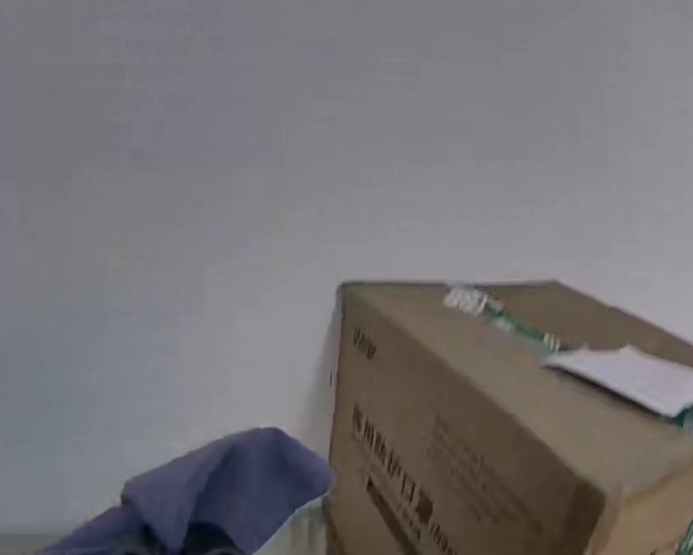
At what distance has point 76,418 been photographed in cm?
72.6

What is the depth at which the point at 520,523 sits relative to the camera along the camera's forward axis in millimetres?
438

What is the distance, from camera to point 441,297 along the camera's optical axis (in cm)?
88.7

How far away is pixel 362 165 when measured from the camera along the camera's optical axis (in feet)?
2.716

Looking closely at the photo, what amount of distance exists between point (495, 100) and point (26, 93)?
32.97 inches

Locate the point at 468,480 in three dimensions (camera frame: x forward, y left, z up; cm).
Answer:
(53.2, -15.6, -22.8)

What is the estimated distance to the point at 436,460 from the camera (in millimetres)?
596

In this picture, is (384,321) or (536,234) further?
(536,234)

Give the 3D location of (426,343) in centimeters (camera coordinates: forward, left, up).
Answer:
(64.9, -11.1, -8.5)

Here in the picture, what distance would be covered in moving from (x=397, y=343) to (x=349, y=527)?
396 millimetres

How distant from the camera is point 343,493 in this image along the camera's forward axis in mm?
878

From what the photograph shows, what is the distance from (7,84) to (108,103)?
0.168 m

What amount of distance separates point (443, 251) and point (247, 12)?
0.545m

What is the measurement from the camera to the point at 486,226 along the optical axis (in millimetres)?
952

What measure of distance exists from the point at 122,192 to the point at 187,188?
105 mm

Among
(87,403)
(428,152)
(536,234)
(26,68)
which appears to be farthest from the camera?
(536,234)

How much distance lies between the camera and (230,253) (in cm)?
77.1

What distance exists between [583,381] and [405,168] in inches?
18.33

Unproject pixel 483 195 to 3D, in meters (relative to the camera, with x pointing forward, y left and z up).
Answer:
(0.935, -0.274, 0.159)

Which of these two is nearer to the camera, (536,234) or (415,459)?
(415,459)

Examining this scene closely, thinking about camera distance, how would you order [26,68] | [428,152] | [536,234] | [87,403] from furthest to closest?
[536,234]
[428,152]
[87,403]
[26,68]

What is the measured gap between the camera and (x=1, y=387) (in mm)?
660
